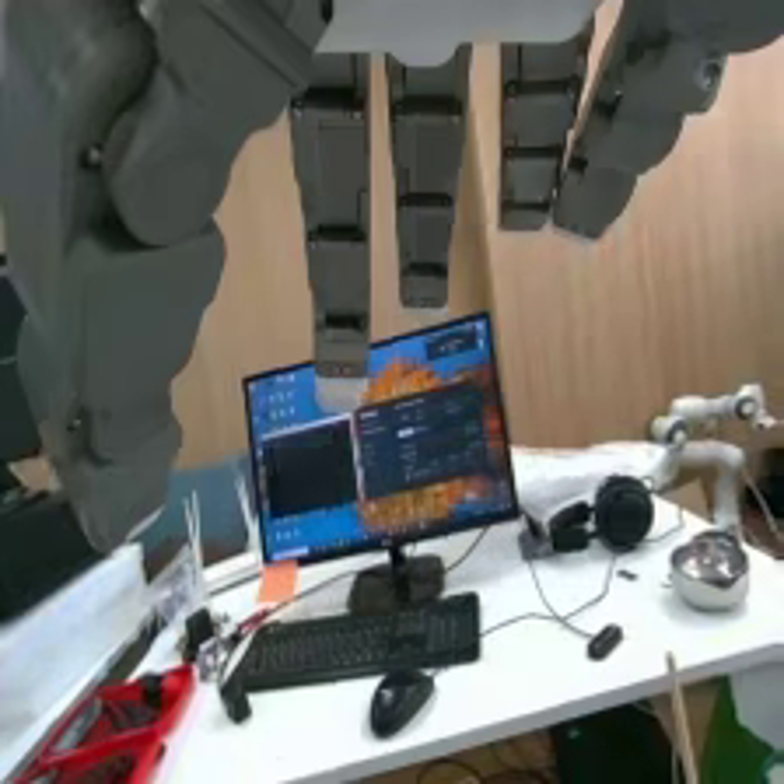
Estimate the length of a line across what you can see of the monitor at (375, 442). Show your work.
Actual size ≈ 53.2 cm
Edge pixels: (254, 460), (503, 423)
Size in pixels = √((503 - 254)² + (460 - 423)²) = 252 px
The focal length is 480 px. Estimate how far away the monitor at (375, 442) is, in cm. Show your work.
Depth = focal length · actual size / size in pixels = 480 · 53.2 / 252 = 101.3 cm
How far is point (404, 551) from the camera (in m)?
1.09
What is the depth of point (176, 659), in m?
0.96
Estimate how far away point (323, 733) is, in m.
0.68
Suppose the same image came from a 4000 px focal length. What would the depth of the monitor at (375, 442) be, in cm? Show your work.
Depth = focal length · actual size / size in pixels = 4000 · 53.2 / 252 = 844.4 cm
